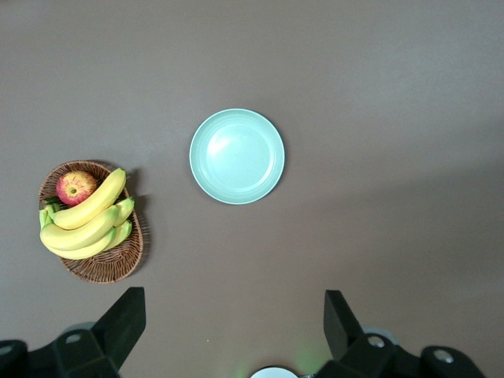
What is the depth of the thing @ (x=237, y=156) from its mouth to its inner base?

Approx. 1.9cm

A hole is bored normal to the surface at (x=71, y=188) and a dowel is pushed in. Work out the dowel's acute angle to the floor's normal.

Approx. 7°

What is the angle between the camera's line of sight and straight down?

Approx. 9°

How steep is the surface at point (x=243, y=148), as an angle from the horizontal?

Approx. 1°

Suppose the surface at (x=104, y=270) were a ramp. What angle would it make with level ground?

Approx. 32°

